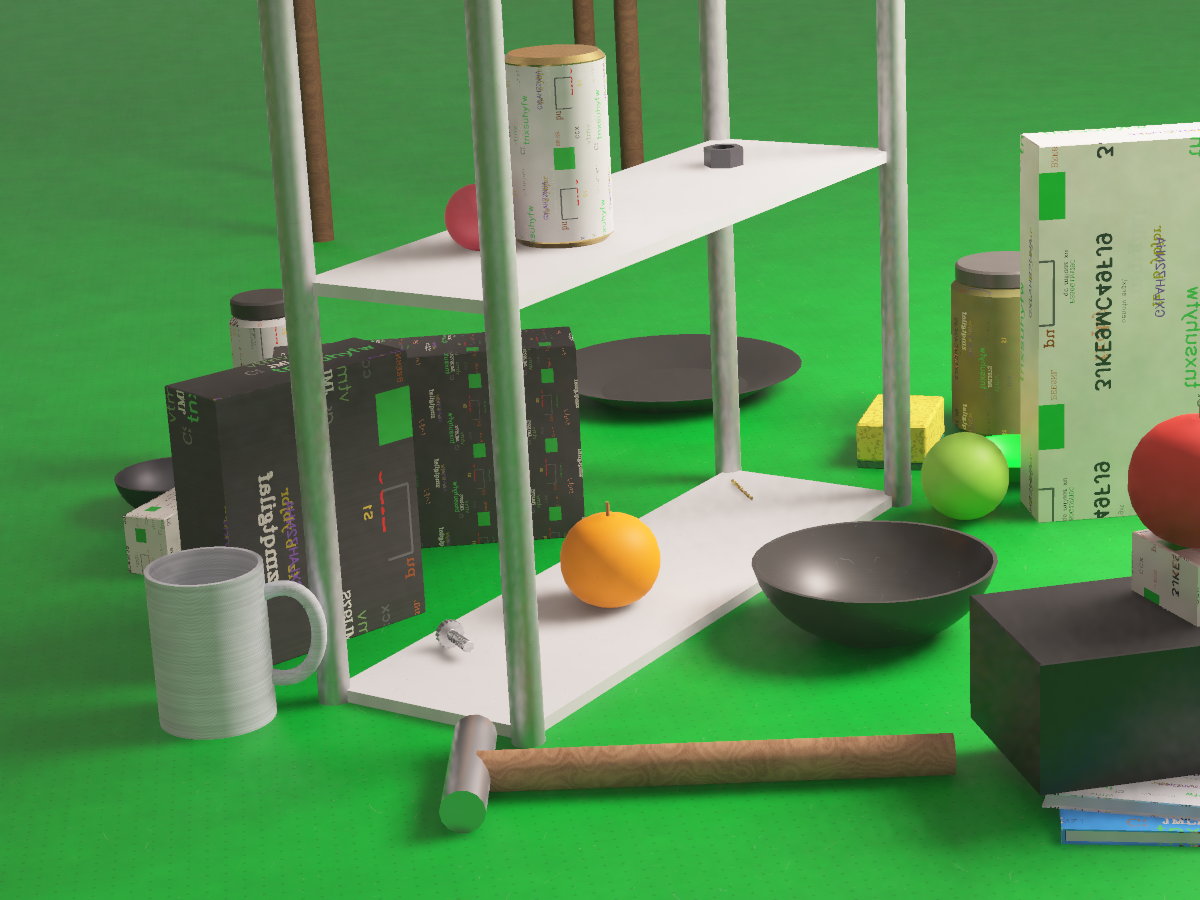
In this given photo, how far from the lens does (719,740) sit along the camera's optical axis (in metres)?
1.546

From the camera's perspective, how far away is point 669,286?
2706mm

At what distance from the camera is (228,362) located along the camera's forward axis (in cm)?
248.8

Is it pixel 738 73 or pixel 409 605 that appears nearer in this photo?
pixel 409 605

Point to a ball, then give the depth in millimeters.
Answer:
[965, 476], 1883 millimeters

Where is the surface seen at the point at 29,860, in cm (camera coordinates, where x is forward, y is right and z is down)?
(143.3, -32.4, 23.3)

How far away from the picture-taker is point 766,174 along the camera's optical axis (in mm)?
1815

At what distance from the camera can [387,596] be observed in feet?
5.771

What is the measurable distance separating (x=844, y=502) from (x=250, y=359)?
0.509 meters

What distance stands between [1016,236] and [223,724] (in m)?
1.514

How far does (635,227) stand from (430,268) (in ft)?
0.524

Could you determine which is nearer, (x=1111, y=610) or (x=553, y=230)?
(x=1111, y=610)

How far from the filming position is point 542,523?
192.2cm

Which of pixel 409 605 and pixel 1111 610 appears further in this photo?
pixel 409 605

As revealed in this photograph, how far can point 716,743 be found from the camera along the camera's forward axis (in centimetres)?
147.9

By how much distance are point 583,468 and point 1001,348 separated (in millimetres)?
360

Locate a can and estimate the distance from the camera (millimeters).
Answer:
(559, 145), 1588 millimeters

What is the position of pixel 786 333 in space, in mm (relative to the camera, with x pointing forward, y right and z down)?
(2489, 184, -115)

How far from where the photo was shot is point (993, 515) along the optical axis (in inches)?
75.91
